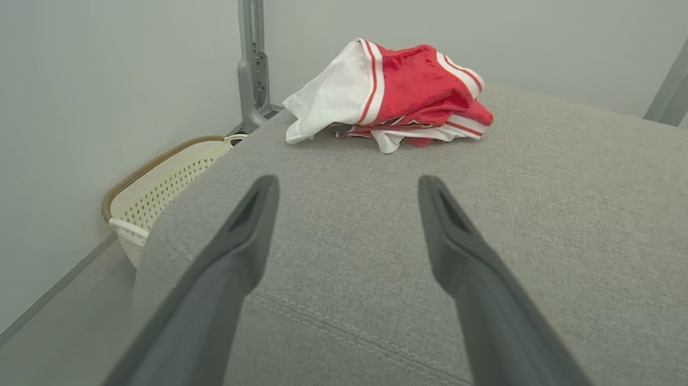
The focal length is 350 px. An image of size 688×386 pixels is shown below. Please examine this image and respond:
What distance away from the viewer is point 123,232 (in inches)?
20.16

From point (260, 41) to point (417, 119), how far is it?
2.512 feet

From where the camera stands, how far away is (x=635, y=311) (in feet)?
0.773

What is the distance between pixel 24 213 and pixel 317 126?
0.409 metres

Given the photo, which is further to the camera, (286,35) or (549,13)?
(286,35)

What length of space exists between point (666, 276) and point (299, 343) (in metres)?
0.266

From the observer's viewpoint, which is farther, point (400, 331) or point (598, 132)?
point (598, 132)

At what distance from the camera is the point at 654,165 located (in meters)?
0.360

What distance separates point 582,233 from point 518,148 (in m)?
0.119

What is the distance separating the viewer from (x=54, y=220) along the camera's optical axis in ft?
1.566

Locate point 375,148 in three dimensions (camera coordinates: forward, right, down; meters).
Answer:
(0.356, 0.032, -0.046)

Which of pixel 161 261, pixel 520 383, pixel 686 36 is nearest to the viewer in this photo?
pixel 520 383

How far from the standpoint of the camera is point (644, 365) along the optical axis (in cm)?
21.5

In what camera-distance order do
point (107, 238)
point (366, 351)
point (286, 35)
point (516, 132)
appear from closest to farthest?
point (366, 351), point (516, 132), point (107, 238), point (286, 35)

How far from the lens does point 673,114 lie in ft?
2.434

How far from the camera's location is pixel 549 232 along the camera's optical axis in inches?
11.00

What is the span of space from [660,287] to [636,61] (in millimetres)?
697

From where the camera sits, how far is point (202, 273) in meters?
0.072

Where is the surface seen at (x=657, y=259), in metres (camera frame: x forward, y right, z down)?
(0.264, 0.235, 0.050)

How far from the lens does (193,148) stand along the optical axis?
725 mm

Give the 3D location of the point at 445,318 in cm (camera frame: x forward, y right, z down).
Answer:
(23.5, 6.6, 8.1)

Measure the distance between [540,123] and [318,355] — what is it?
0.368 m

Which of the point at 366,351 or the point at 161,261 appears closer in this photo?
the point at 366,351
